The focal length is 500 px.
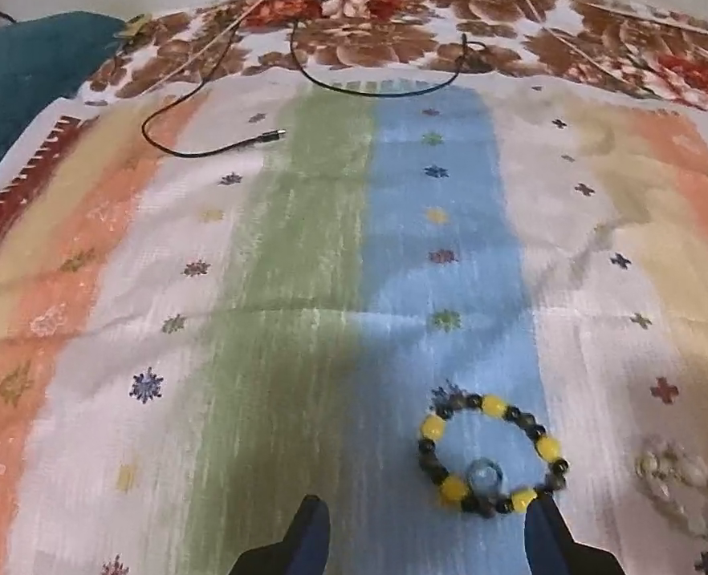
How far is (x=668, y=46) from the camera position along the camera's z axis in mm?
640

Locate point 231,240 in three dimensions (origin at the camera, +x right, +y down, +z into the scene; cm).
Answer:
(-9.8, -3.9, 38.8)

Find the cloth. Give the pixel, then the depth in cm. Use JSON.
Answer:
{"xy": [258, 341], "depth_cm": 31.2}

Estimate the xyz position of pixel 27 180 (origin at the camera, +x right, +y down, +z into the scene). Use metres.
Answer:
(-0.419, -0.158, 0.525)

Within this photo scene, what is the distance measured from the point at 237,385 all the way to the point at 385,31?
0.620m

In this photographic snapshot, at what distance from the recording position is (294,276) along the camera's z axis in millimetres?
354

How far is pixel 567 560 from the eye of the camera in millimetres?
77

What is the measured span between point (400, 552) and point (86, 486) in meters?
0.188

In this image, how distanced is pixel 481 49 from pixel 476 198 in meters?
0.370

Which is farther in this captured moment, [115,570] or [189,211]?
[189,211]

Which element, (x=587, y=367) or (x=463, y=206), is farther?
(x=463, y=206)

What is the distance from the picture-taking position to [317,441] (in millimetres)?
263

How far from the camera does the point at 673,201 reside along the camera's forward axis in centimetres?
40.2

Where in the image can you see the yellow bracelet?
(490, 453)

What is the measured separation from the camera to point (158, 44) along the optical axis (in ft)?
2.359

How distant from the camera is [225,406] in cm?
27.8

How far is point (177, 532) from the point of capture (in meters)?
0.226

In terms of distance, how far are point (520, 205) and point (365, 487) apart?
0.273m

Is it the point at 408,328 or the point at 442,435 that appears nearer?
the point at 442,435
